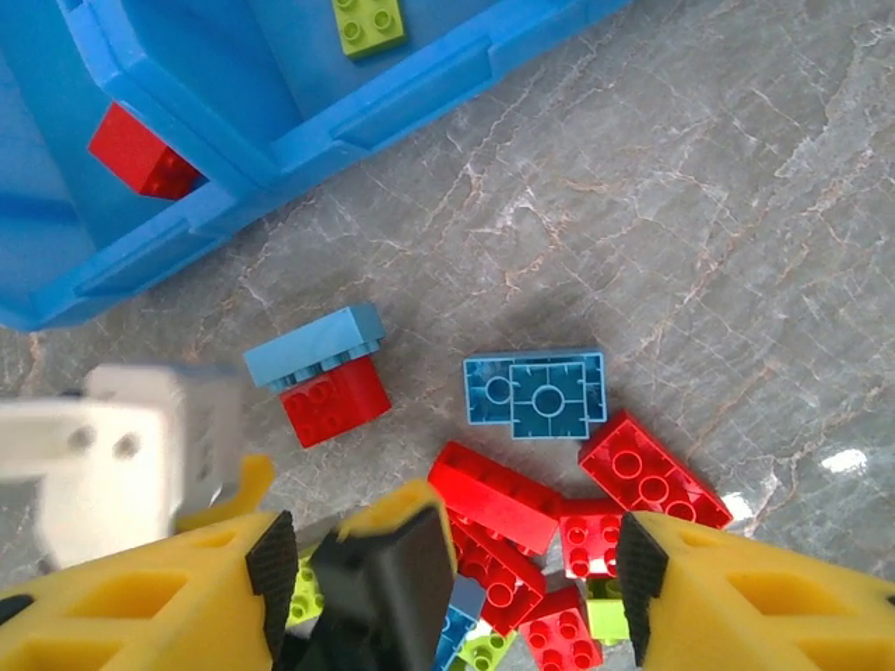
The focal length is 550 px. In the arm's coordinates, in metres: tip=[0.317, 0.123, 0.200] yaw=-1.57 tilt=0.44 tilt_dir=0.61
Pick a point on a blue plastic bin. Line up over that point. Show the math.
Blue plastic bin: at (246, 84)
Where the gripper would land: (543, 378)
Gap right in the image ≈ -0.130 m
Gap up in the image ≈ 0.130 m
Image right, in the arm's axes = (cos(yaw), sin(yaw)) = (cos(-1.57), sin(-1.57)) = (0.001, -1.000)
Image up, in the arm's axes = (-sin(yaw), cos(yaw)) = (1.000, 0.001)
Move = gap right × image right + gap up × image up = -0.130 × (0.001, -1.000) + 0.130 × (1.000, 0.001) = (0.130, 0.130) m
Goal = tip + move = (0.317, 0.123) + (0.130, 0.130) = (0.447, 0.253) m
Distance to move = √(0.130² + 0.130²) = 0.184 m
Lined up before moving (within 0.02 m)? 0.184 ≥ 0.02, so no
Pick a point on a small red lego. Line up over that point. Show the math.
Small red lego: at (346, 397)
Where the gripper would land: (543, 378)
Gap right in the image ≈ -0.100 m
Gap up in the image ≈ -0.016 m
Image right, in the arm's axes = (cos(yaw), sin(yaw)) = (cos(-1.57), sin(-1.57)) = (0.001, -1.000)
Image up, in the arm's axes = (-sin(yaw), cos(yaw)) = (1.000, 0.001)
Move = gap right × image right + gap up × image up = -0.100 × (0.001, -1.000) + (-0.016) × (1.000, 0.001) = (-0.016, 0.100) m
Goal = tip + move = (0.317, 0.123) + (-0.016, 0.100) = (0.301, 0.223) m
Distance to move = √((-0.016)² + 0.100²) = 0.101 m
Lined up before moving (within 0.02 m)? 0.101 ≥ 0.02, so no
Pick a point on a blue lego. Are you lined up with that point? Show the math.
Blue lego: at (343, 336)
Where the gripper would land: (543, 378)
Gap right in the image ≈ -0.095 m
Gap up in the image ≈ 0.017 m
Image right, in the arm's axes = (cos(yaw), sin(yaw)) = (cos(-1.57), sin(-1.57)) = (0.001, -1.000)
Image up, in the arm's axes = (-sin(yaw), cos(yaw)) = (1.000, 0.001)
Move = gap right × image right + gap up × image up = -0.095 × (0.001, -1.000) + 0.017 × (1.000, 0.001) = (0.017, 0.095) m
Goal = tip + move = (0.317, 0.123) + (0.017, 0.095) = (0.334, 0.218) m
Distance to move = √(0.017² + 0.095²) = 0.097 m
Lined up (within 0.02 m)? 0.097 ≥ 0.02, so no
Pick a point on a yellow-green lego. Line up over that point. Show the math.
Yellow-green lego: at (371, 24)
Where the gripper would land: (543, 378)
Gap right in the image ≈ -0.085 m
Gap up in the image ≈ 0.165 m
Image right, in the arm's axes = (cos(yaw), sin(yaw)) = (cos(-1.57), sin(-1.57)) = (0.001, -1.000)
Image up, in the arm's axes = (-sin(yaw), cos(yaw)) = (1.000, 0.001)
Move = gap right × image right + gap up × image up = -0.085 × (0.001, -1.000) + 0.165 × (1.000, 0.001) = (0.165, 0.085) m
Goal = tip + move = (0.317, 0.123) + (0.165, 0.085) = (0.482, 0.208) m
Distance to move = √(0.165² + 0.085²) = 0.186 m
Lined up before moving (within 0.02 m)? 0.186 ≥ 0.02, so no
